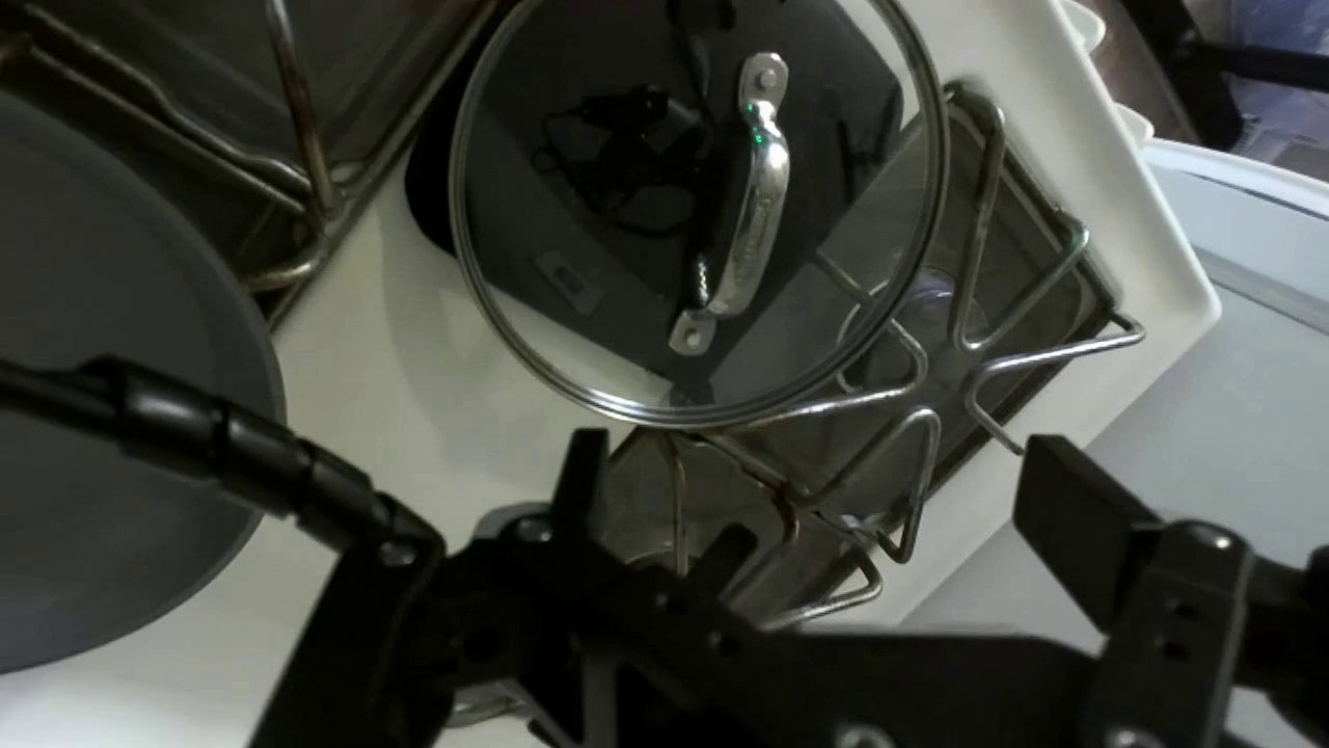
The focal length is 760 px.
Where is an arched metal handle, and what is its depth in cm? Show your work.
Position in the image: (722, 276)
Edge pixels: (706, 350), (783, 62)
Size in pixels = sqrt((783 - 706)^2 + (350 - 62)^2) = 298 px
Actual size: about 13.2 cm
Distance = focal length * actual size / size in pixels = 760 * 13.2 / 298 = 33.7 cm
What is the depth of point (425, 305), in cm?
32.0
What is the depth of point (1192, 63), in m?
1.395
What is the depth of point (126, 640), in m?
0.352
